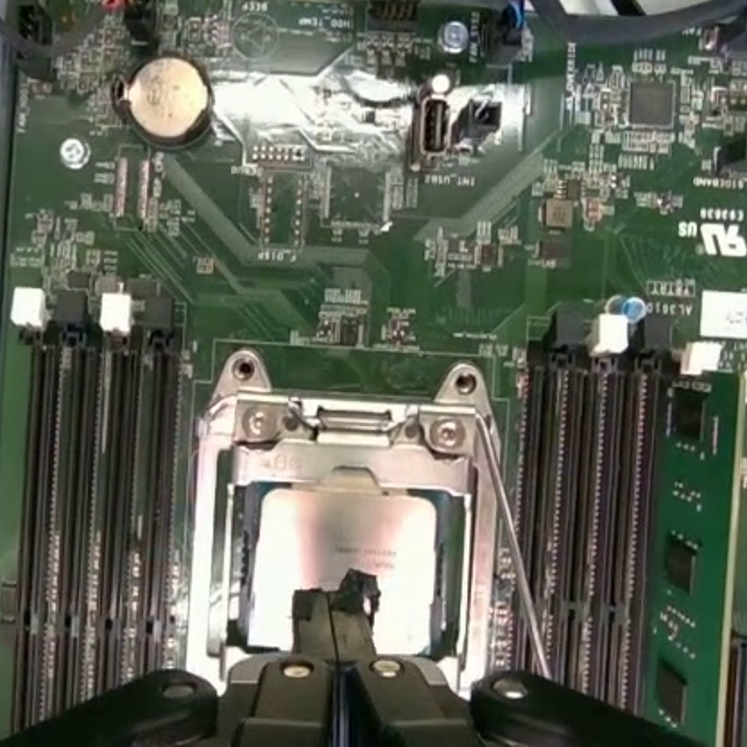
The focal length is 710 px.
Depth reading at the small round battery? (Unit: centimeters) 17.6 cm
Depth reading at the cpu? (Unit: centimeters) 17.3 cm
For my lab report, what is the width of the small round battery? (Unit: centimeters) 2.2 cm
